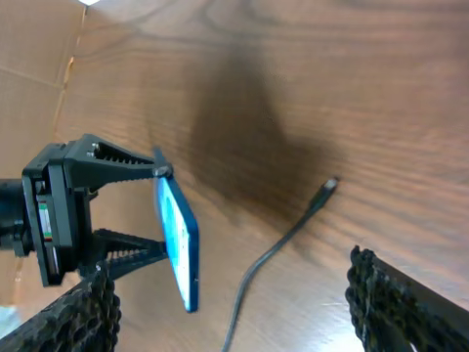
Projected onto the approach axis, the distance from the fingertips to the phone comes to 0.116 metres.
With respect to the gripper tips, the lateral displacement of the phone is 0.031 metres to the left.
